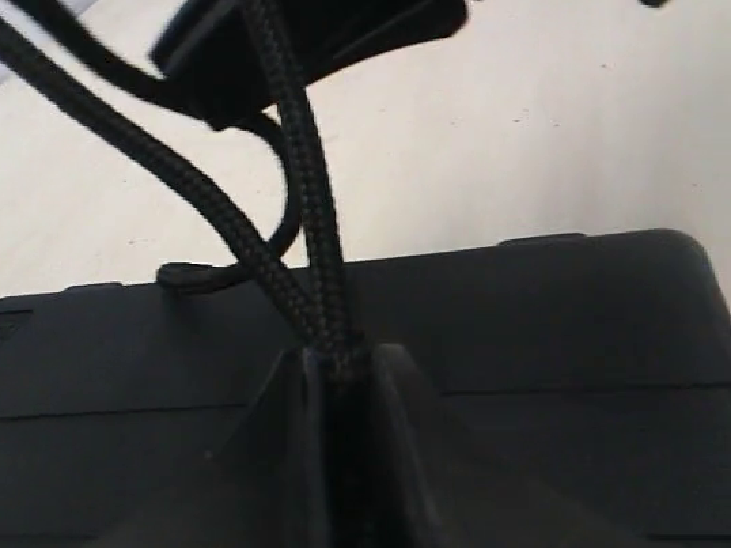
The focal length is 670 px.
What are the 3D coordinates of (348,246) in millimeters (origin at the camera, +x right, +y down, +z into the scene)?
(-8, -13, 324)

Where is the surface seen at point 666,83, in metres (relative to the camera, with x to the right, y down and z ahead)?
(0.159, -0.101, 0.359)

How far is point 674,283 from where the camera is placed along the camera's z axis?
18.1 cm

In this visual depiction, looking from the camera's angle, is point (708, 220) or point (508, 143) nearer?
point (708, 220)

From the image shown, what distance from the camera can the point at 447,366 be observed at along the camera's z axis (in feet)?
0.59

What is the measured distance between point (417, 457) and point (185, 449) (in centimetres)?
12.1

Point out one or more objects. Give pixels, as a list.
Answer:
- black cord (305, 159)

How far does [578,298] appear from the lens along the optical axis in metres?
0.18

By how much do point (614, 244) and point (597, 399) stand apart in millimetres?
55

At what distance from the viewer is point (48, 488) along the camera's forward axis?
183 millimetres

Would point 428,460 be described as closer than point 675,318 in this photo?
Yes

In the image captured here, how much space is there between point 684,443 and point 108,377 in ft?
0.53

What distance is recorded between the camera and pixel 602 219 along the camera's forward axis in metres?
0.30

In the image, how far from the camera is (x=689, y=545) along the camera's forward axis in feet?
0.44

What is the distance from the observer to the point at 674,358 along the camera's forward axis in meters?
0.17

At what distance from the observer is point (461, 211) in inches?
12.72

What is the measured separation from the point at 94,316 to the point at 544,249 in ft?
0.50

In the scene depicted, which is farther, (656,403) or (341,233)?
(341,233)
